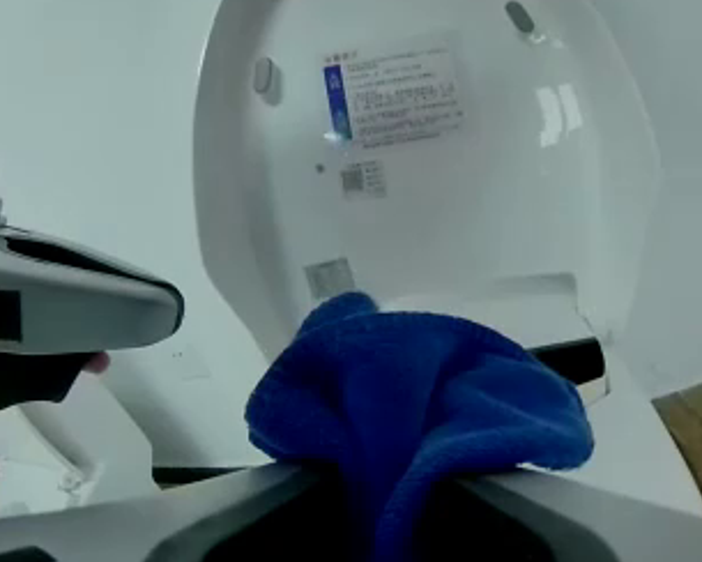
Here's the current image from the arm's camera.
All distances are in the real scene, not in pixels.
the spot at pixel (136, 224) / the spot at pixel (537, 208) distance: 22.2 inches.
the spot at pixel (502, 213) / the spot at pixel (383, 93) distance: 7.0 inches.
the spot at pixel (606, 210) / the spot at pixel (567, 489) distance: 13.8 inches.
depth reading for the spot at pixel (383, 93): 13.1 inches.
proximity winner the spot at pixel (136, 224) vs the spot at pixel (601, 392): The spot at pixel (601, 392).
